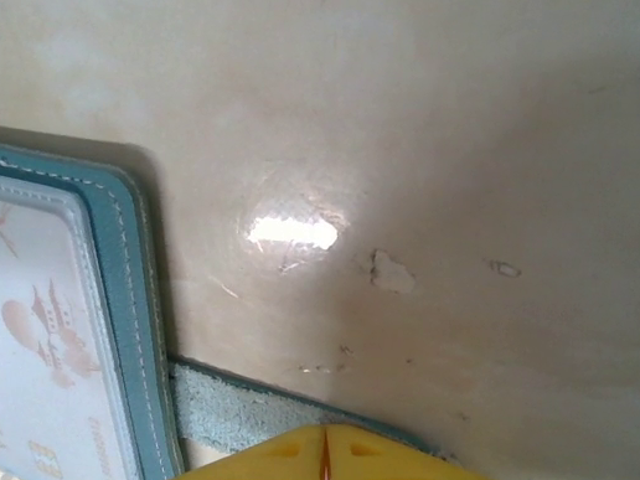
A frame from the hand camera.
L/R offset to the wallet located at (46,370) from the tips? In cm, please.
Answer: Something like 6 centimetres left.
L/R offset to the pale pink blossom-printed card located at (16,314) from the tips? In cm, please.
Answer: Something like 6 centimetres left.
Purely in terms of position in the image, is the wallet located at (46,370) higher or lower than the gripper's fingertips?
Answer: The wallet located at (46,370) is higher in the image.
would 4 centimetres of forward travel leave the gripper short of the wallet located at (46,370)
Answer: No
